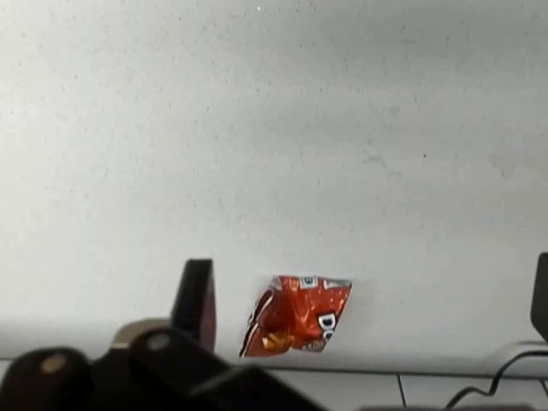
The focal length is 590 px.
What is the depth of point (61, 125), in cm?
64.3
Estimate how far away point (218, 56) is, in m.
0.599
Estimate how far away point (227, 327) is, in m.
0.801
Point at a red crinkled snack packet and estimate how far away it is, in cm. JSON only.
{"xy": [297, 316], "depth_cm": 72.3}
